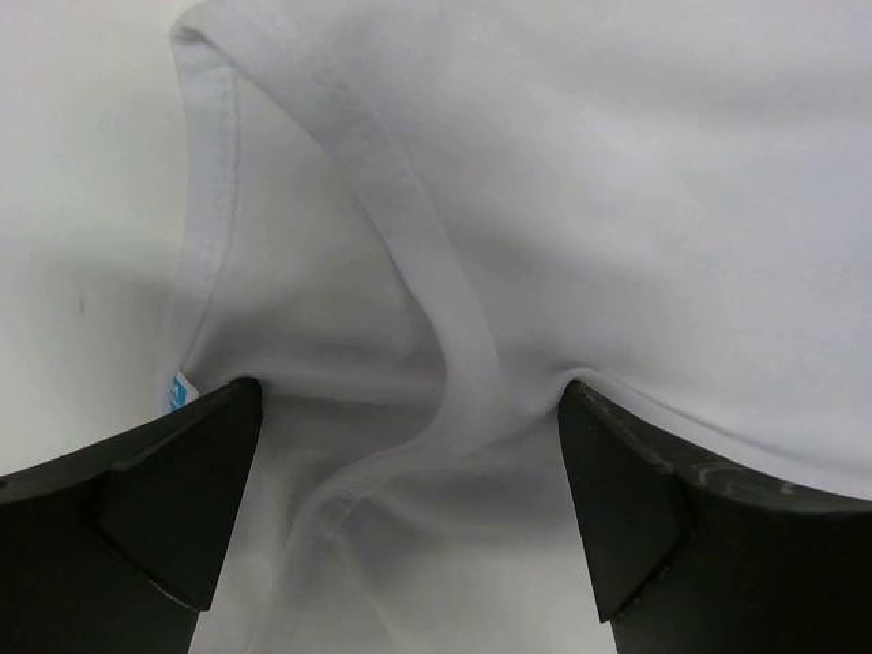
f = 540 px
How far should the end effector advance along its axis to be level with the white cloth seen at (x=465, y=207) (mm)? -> 30 millimeters
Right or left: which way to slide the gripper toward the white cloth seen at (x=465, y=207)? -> right
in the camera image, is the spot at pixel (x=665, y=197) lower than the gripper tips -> no
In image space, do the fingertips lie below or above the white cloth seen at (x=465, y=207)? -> below
